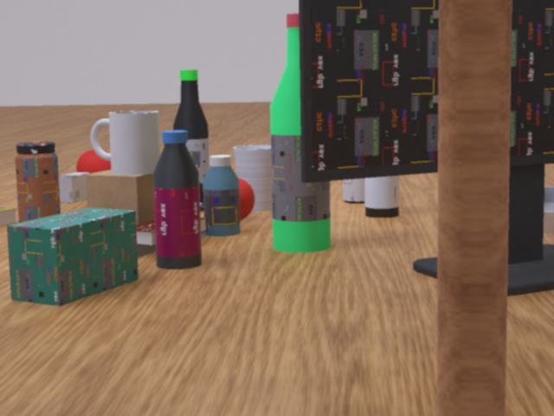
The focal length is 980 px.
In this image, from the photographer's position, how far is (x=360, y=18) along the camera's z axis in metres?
0.977

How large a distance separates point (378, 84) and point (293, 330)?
0.273 m

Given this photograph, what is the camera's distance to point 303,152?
97.2cm

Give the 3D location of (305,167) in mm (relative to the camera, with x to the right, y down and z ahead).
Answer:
(28, -40, 971)

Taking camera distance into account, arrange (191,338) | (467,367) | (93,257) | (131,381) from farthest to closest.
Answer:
(93,257), (191,338), (131,381), (467,367)

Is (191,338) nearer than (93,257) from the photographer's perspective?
Yes

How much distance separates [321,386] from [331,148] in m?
0.312

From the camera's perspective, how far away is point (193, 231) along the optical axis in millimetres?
1165

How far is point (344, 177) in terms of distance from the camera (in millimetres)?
992

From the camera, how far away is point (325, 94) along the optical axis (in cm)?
97.0

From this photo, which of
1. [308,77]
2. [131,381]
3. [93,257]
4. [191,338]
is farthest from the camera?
[93,257]

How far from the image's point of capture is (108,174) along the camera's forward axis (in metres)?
1.287

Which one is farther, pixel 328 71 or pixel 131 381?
pixel 328 71

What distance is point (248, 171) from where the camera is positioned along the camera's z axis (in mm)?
1592

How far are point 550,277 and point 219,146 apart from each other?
6.302ft

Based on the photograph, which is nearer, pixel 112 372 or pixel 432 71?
pixel 112 372

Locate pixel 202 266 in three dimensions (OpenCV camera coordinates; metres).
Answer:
(-0.090, 0.070, 1.179)

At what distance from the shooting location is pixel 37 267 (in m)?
1.002

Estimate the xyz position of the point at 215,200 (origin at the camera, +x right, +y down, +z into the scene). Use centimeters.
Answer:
(-8.6, -1.0, 137.3)

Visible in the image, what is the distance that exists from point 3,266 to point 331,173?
1.506 ft

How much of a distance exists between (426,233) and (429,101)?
381 millimetres

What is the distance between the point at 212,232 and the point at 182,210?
9.11 inches

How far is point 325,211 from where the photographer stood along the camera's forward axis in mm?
1259
